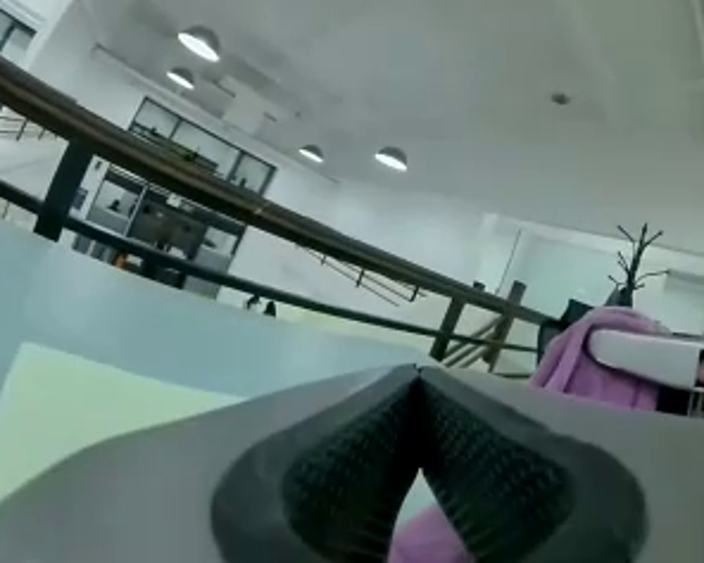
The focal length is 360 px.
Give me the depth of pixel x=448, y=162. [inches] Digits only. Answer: 189.2
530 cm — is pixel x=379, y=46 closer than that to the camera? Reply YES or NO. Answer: YES
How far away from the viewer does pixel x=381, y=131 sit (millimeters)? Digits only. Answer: 5549
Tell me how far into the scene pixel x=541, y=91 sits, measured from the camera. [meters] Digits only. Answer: 3.186
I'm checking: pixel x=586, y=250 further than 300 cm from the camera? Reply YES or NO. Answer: YES
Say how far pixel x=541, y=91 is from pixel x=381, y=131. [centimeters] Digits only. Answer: 288.9
